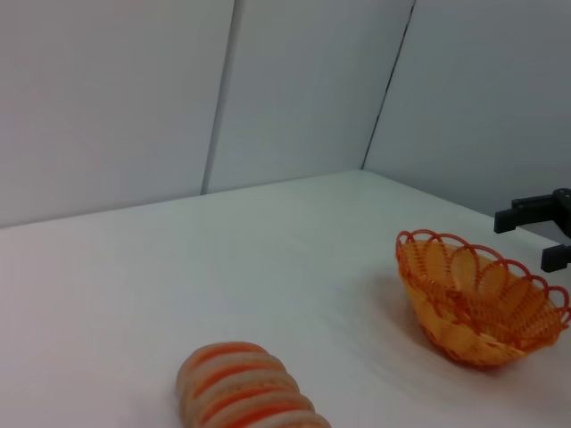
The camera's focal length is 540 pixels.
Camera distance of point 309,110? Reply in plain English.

The depth of point 309,110 is 29 inches.

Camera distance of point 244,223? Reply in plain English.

The depth of point 244,223 is 23 inches.

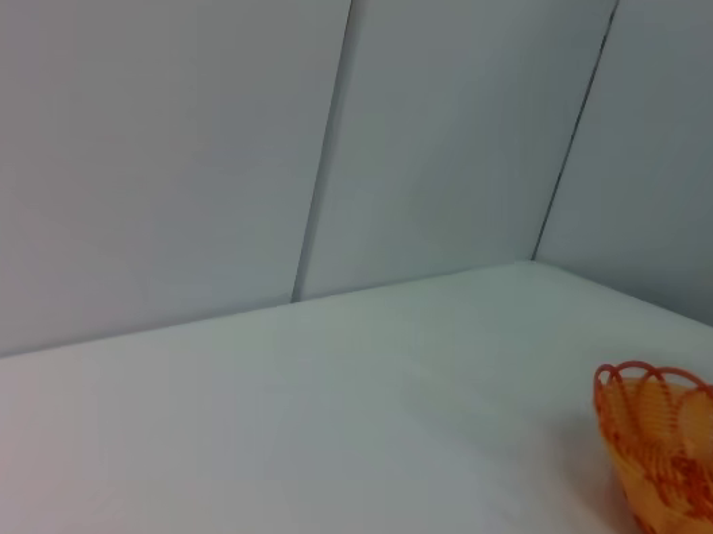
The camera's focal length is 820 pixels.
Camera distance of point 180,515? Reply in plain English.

The depth of point 180,515 is 14 inches.

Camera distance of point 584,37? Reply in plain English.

The depth of point 584,37 is 33 inches.

